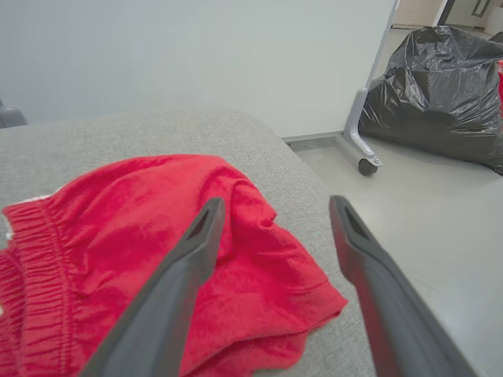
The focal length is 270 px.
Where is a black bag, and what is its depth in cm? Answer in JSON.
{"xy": [433, 102], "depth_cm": 93.3}
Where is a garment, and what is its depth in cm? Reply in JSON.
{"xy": [94, 235], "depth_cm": 15.4}
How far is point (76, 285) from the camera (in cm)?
13.1
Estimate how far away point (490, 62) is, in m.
0.936
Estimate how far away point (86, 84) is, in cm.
58.3
